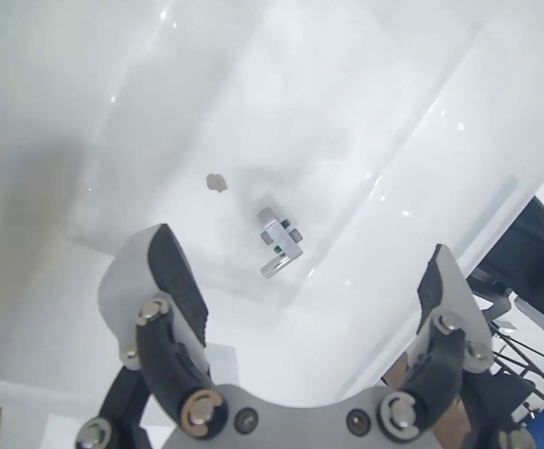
The small metal bracket at (278, 243) — depth?
Options: 37cm | 19cm | 26cm | 13cm
-> 19cm
Taking 60cm as the threshold, is the spot at (507, 323) beyond it from the camera?
Options: Yes | No
-> Yes
The spot at (110, 3) — depth?
Options: 4cm | 7cm | 13cm | 2cm
-> 13cm
Report the point-to-point distance between the small metal bracket at (278, 243) and the spot at (413, 28).
Options: 33cm | 17cm
-> 17cm
The spot at (413, 28): less than 8.3cm from camera?
Options: Yes | No
-> No
Tell me the distance from the viewpoint to the spot at (405, 177).
Options: 22cm | 41cm | 6cm | 11cm
-> 22cm
